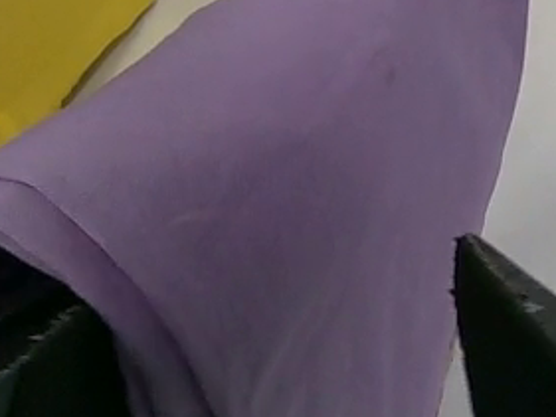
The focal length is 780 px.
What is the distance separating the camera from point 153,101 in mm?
139

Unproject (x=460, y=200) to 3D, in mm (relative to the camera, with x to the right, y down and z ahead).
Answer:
(51, -2, 214)

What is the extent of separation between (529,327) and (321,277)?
0.211 feet

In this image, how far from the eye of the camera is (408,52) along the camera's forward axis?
194 millimetres

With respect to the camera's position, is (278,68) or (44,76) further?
(44,76)

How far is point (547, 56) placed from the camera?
537mm

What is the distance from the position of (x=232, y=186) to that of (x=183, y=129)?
1.3 cm

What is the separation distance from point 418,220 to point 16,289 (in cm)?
10.1

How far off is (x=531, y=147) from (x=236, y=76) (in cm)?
38.6

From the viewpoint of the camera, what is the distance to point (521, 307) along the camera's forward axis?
0.348 feet

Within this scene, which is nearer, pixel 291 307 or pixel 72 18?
pixel 291 307

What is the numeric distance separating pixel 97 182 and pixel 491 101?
14.9cm

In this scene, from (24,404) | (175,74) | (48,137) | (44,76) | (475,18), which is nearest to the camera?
(24,404)

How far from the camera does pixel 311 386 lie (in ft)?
0.514

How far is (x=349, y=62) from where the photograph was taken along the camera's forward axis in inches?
6.82

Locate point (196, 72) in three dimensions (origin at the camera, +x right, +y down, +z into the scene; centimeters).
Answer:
(-1.5, -2.6, 14.9)

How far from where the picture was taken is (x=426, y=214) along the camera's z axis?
0.197 meters

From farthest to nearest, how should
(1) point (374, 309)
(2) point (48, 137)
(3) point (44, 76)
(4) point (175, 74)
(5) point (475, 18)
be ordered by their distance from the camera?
(3) point (44, 76) → (5) point (475, 18) → (1) point (374, 309) → (4) point (175, 74) → (2) point (48, 137)

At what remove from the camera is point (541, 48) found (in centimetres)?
54.2

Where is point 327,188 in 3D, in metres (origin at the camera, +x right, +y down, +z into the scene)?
(0.010, -0.004, 0.161)

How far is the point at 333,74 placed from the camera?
6.62 inches

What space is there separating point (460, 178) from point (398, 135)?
0.036m

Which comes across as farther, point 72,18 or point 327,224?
point 72,18
